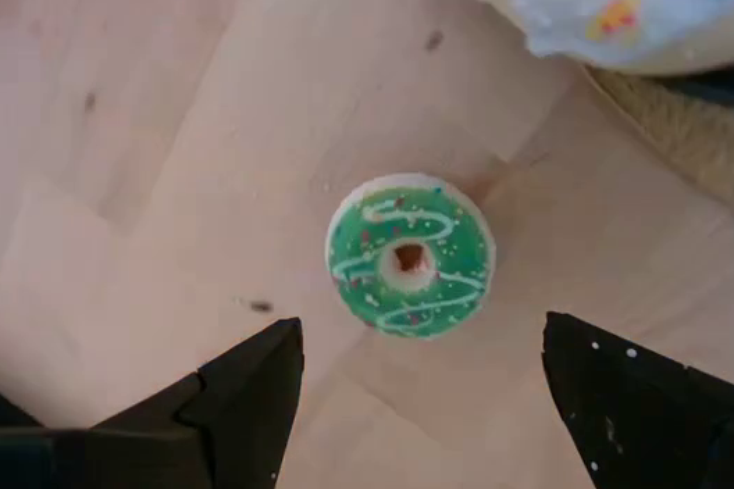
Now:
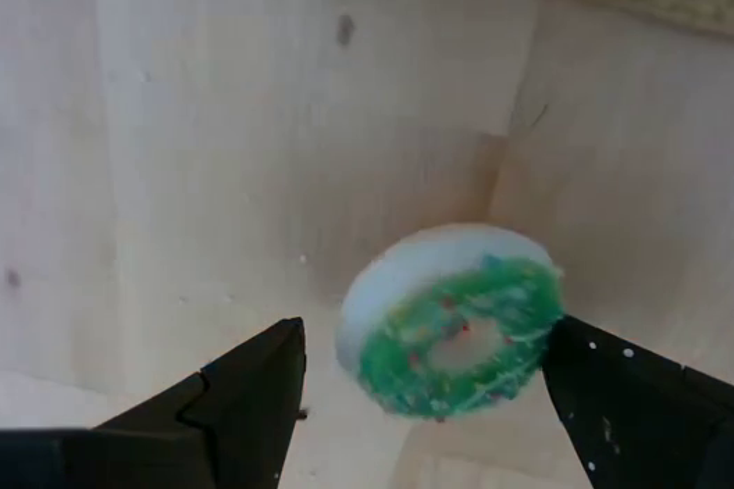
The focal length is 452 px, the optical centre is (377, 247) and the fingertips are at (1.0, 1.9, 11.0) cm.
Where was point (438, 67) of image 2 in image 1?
[484, 96]
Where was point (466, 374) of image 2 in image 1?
[399, 292]
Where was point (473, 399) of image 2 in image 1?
[396, 313]
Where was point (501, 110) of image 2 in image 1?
[513, 144]
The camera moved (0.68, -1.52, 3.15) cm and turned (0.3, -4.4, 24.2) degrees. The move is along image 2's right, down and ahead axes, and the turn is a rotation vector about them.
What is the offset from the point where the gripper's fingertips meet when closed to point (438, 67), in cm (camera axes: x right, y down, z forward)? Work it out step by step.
In image 1: (484, 96)
Lens distortion: small, but the shift is too small to rely on once the turn is undone
Depth: about 9.2 cm
Right of the camera = (x - centre x) * depth / focal length = (438 - 377) * 9.2 / 452 = 1.2 cm
Down from the camera = (y - centre y) * depth / focal length = (67 - 247) * 9.2 / 452 = -3.7 cm
From the fingertips = (right, down, depth) - fingertips = (1.2, -3.7, 9.2) - (1.0, 1.9, 11.0) = (0.2, -5.6, -1.8) cm
Between the fingers? no
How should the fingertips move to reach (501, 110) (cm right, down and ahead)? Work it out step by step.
In image 1: (513, 144)
Lens distortion: small
Corrected for the turn = (513, 144) rotated by (-0.3, 4.4, -24.2) degrees = (495, 89)
Disparity in y = 89 - 110 = -21 px
Pixels from centre = 89 - 247 = -158 px
Depth = (focal length * move down - pixels from centre * move ahead) / disparity = (452 * (-1.52) - (-158) * 3.15) / (-21) = (-687.04 - (-497.7)) / (-21) = -189.34 / (-21) = 9.0 cm
Right of the camera = (x - centre x) * depth / focal length = (501 - 377) * 9.0 / 452 = 2.5 cm
Down from the camera = (y - centre y) * depth / focal length = (110 - 247) * 9.0 / 452 = -2.7 cm
From the fingertips = (right, down, depth) - fingertips = (2.5, -2.7, 9.0) - (1.0, 1.9, 11.0) = (1.5, -4.6, -2.0) cm
Between the fingers? no
